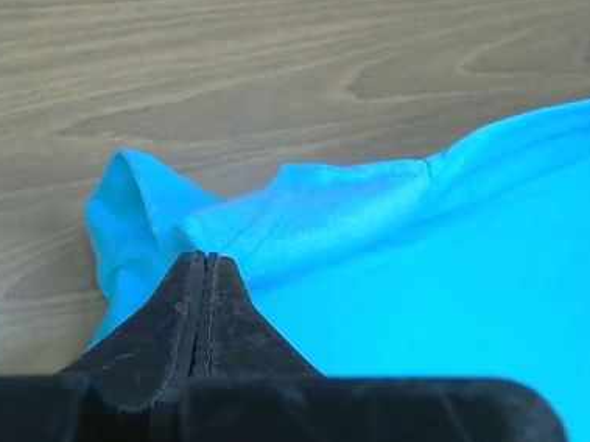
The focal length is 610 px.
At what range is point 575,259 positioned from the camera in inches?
18.00

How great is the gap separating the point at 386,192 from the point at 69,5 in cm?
21.4

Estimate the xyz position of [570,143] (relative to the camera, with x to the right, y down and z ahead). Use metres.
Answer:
(0.208, -0.059, 0.481)

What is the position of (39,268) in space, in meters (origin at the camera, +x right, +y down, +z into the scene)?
(-0.126, 0.024, 0.291)

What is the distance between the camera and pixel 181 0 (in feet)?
1.194

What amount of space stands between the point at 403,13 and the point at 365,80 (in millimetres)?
72

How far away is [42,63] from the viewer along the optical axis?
31.5cm

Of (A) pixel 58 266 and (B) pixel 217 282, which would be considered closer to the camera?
(B) pixel 217 282

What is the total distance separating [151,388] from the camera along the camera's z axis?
7.0 centimetres

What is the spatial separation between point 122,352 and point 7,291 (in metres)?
0.228

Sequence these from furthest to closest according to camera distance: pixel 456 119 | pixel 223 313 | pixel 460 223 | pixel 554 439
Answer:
pixel 456 119, pixel 460 223, pixel 223 313, pixel 554 439

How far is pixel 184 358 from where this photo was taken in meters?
0.083

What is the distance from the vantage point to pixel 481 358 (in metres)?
0.398

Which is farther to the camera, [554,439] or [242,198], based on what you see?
[242,198]

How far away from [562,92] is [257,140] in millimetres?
279

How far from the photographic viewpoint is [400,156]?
0.413m

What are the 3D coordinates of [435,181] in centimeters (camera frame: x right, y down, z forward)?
(8.8, -2.6, 39.9)

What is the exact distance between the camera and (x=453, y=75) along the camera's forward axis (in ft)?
1.487

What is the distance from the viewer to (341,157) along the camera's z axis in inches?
15.37

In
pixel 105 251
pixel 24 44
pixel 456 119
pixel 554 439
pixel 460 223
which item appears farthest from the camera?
pixel 456 119

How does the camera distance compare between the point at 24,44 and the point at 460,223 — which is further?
the point at 460,223

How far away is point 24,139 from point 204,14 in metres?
0.138

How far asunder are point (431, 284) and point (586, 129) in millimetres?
205
